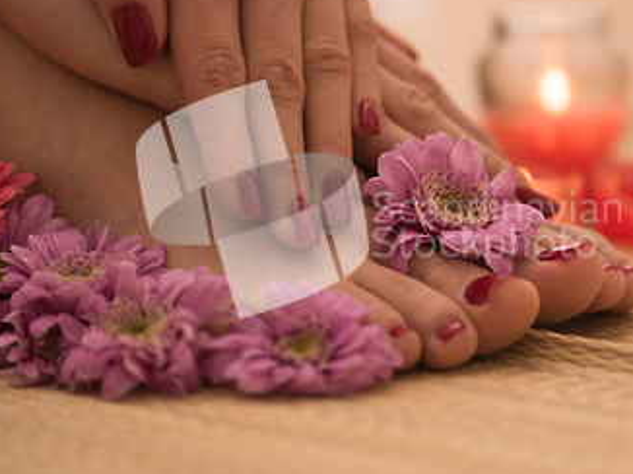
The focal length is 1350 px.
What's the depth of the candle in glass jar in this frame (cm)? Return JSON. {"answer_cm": 66.2}
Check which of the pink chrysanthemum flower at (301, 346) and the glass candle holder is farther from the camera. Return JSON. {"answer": "glass candle holder"}
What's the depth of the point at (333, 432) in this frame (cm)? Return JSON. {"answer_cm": 35.3}
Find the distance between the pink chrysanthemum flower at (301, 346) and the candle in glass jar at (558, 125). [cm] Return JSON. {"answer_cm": 31.9}
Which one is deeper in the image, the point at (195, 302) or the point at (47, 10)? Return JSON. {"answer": "point at (47, 10)"}
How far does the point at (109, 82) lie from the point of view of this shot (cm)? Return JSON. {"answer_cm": 45.7}
